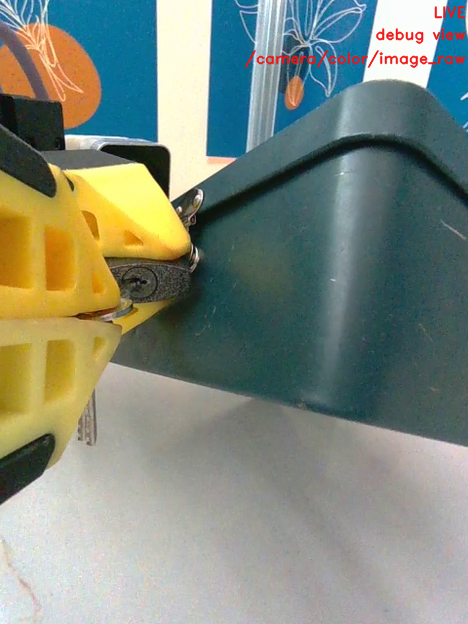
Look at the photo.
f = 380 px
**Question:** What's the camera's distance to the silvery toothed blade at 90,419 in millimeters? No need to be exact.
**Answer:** 227 mm

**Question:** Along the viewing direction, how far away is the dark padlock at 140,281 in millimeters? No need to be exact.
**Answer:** 118 mm

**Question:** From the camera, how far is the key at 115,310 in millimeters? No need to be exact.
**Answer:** 89 mm

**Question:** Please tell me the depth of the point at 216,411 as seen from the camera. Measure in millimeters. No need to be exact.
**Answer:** 249 mm

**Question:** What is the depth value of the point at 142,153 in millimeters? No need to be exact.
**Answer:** 191 mm

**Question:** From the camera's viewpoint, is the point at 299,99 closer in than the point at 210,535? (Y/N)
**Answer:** N

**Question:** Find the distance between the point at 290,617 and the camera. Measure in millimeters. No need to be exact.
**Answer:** 142 mm

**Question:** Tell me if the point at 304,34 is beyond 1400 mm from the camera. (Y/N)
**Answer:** N

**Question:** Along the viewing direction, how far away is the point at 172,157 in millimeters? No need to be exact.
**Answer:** 794 mm

